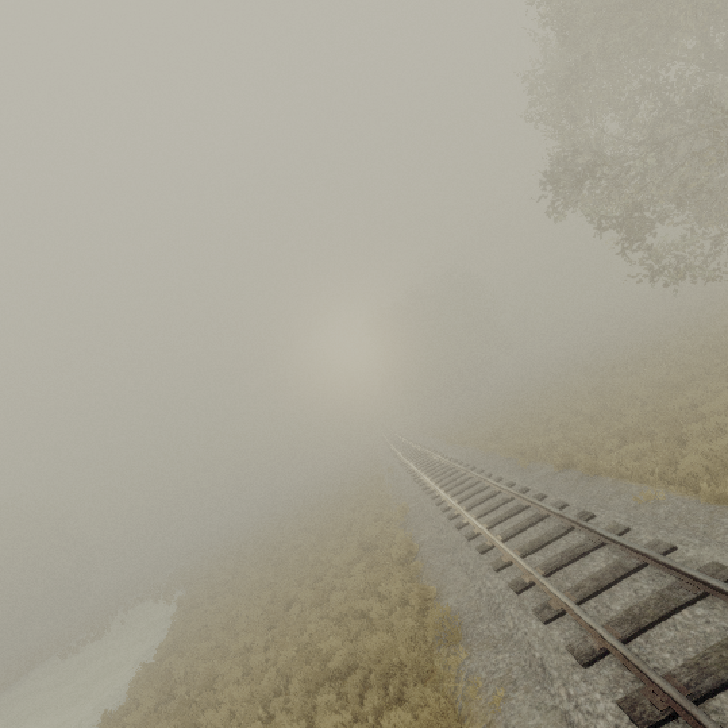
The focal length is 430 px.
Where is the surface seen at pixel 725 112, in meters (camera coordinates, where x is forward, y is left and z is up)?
(12.56, -10.18, 7.10)

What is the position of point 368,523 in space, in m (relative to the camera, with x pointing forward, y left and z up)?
(21.51, -0.14, -7.85)

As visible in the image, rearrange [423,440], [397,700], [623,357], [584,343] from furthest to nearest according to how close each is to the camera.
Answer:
[584,343] → [423,440] → [623,357] → [397,700]

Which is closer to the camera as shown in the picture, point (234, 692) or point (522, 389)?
point (234, 692)

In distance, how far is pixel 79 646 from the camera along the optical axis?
101ft

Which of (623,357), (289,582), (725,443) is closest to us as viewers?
(725,443)

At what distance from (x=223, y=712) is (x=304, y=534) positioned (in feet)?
54.7

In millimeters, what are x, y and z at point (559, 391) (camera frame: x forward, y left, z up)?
(28215, -12393, -1707)

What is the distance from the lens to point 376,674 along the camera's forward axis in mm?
8576

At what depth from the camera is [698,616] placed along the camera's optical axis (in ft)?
19.1

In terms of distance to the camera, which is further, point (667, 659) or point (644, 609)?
point (644, 609)

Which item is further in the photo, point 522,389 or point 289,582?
point 522,389

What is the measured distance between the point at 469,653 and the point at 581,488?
6106mm

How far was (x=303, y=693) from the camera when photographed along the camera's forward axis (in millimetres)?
9533

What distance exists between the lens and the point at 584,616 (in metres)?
6.50

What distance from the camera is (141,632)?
27.5 metres

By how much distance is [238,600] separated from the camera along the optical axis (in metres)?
19.6

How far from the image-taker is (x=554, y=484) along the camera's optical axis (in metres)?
13.3

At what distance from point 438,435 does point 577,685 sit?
30473 mm
